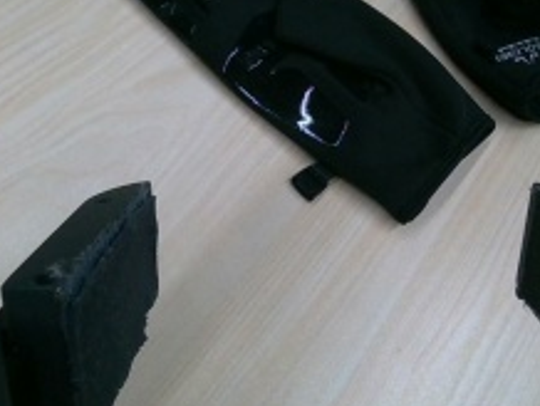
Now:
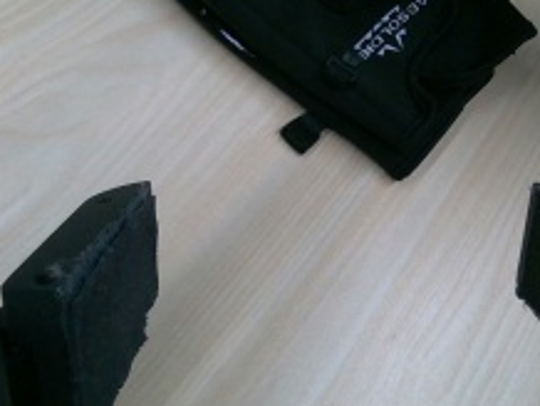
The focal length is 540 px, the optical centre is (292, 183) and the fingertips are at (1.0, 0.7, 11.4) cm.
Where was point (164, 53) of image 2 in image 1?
[188, 97]
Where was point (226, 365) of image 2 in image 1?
[247, 375]
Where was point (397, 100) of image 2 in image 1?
[401, 150]
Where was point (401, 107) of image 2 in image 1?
[404, 156]
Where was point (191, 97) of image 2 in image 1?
[213, 136]
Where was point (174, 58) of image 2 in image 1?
[197, 101]
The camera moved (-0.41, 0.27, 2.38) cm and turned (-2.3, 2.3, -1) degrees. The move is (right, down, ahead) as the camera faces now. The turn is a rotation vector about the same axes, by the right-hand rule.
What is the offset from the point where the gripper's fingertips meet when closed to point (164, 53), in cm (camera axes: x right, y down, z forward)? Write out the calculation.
In image 1: (188, 97)
Lens distortion: small
With the camera's turn undone = (188, 97) rotated by (2.3, -2.3, 1) degrees = (166, 72)
Parallax in y = 72 - 53 = 19 px
Pixels from centre = 72 - 183 = -111 px
Depth = (focal length * move down - pixels from centre * move ahead) / parallax = (540 * 0.27 - (-111) * 2.38) / 19 = (145.8 - (-264.18)) / 19 = 409.98 / 19 = 21.6 cm
Right of the camera = (x - centre x) * depth / focal length = (164 - 292) * 21.6 / 540 = -5.1 cm
Down from the camera = (y - centre y) * depth / focal length = (53 - 183) * 21.6 / 540 = -5.2 cm
From the fingertips = (right, down, depth) - fingertips = (-5.1, -5.2, 21.6) - (1.0, 0.7, 11.4) = (-6.1, -5.9, 10.2) cm
Would closing now pinch that exact spot? no
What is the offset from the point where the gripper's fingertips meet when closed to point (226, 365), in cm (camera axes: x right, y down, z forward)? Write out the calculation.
In image 1: (247, 375)
Lens distortion: small
With the camera's turn undone = (247, 375) rotated by (2.3, -2.3, 1) degrees = (223, 351)
Parallax in y = 351 - 365 = -14 px
Pixels from centre = 351 - 183 = 168 px
Depth = (focal length * move down - pixels from centre * move ahead) / parallax = (540 * 0.27 - 168 * 2.38) / (-14) = (145.8 - 399.84) / (-14) = -254.04 / (-14) = 18.1 cm
Right of the camera = (x - centre x) * depth / focal length = (226 - 292) * 18.1 / 540 = -2.2 cm
Down from the camera = (y - centre y) * depth / focal length = (365 - 183) * 18.1 / 540 = 6.1 cm
From the fingertips = (right, down, depth) - fingertips = (-2.2, 6.1, 18.1) - (1.0, 0.7, 11.4) = (-3.2, 5.4, 6.7) cm
Would closing now pinch that exact spot? no
